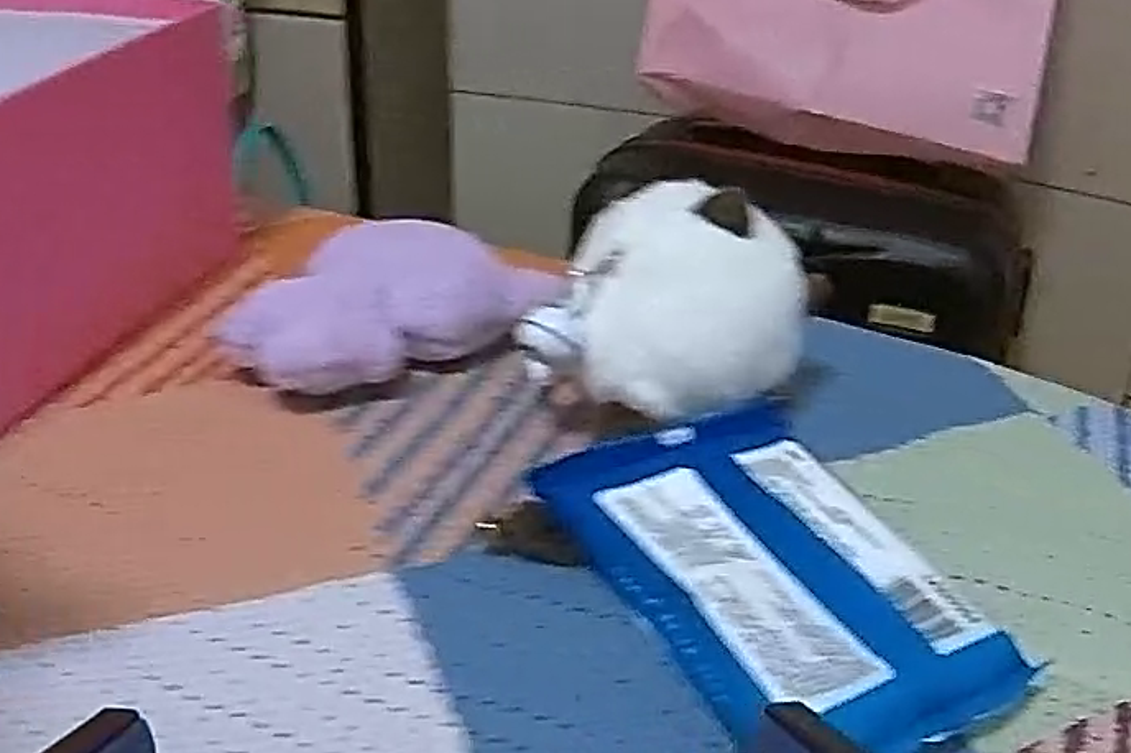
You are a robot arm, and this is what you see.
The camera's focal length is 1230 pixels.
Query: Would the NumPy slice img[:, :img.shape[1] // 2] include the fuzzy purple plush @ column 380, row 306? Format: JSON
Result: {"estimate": "yes"}
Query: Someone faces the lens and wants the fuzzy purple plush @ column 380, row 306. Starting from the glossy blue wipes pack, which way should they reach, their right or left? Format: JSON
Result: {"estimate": "right"}
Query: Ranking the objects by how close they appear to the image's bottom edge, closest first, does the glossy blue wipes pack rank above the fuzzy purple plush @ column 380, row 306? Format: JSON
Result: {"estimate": "yes"}
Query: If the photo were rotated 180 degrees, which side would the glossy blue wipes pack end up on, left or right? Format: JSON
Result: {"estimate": "left"}
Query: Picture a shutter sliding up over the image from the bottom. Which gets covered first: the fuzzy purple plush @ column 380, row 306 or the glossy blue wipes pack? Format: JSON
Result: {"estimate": "the glossy blue wipes pack"}
